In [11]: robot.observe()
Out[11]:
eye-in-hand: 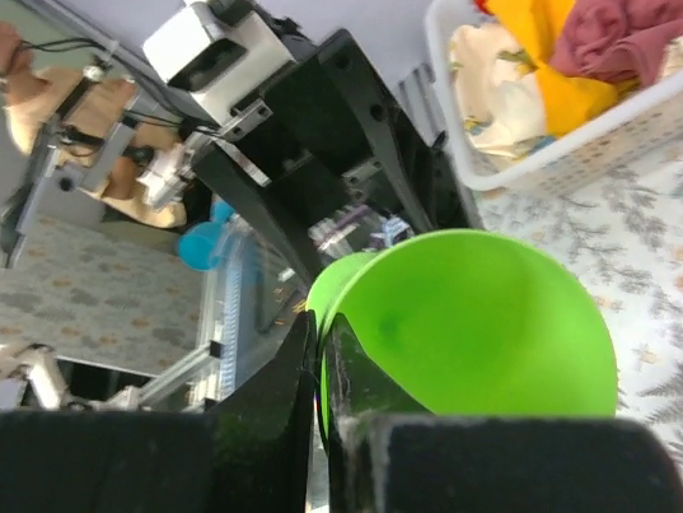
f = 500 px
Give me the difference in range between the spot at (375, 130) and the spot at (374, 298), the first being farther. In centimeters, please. 9.6
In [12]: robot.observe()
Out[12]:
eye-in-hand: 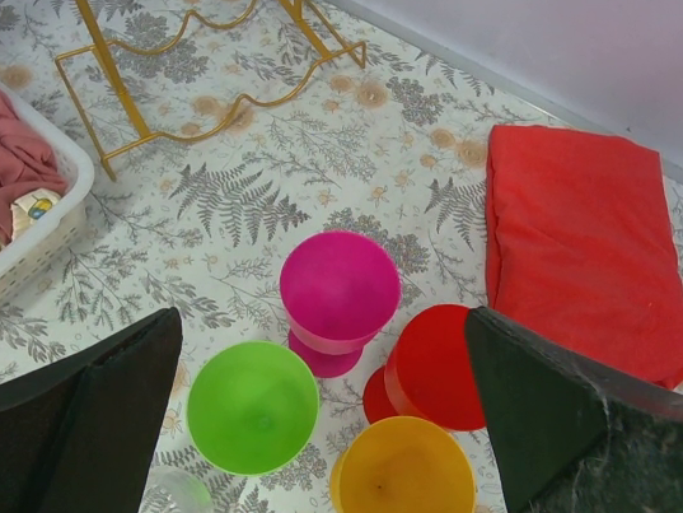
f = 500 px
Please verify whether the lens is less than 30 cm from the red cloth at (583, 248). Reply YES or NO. NO.
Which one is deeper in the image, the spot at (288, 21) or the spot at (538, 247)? spot at (288, 21)
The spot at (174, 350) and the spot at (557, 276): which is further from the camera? spot at (557, 276)
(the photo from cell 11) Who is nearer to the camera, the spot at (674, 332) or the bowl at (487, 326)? bowl at (487, 326)
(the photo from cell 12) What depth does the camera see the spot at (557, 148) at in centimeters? 58.4
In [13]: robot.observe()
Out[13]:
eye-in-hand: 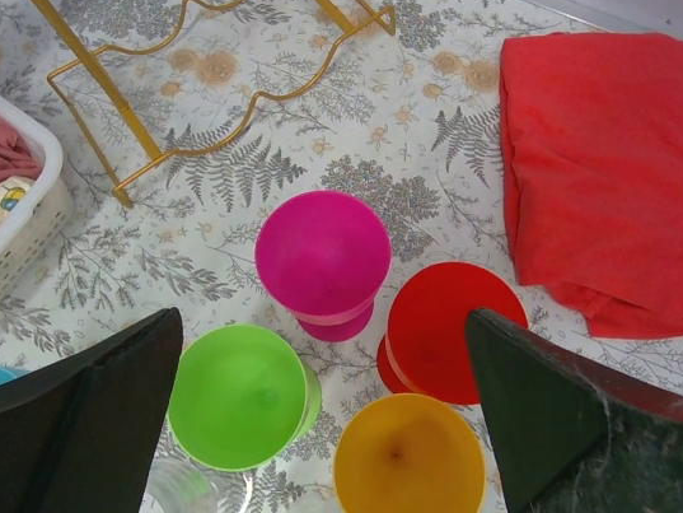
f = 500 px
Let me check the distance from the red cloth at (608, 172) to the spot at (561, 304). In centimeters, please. 12.9
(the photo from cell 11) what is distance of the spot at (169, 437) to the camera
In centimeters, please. 3.2
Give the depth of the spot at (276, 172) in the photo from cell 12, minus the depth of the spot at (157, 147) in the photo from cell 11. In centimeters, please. -90.2
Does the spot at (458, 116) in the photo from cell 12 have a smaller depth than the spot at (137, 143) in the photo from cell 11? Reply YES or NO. YES.
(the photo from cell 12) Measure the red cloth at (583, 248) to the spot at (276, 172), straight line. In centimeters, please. 34.3
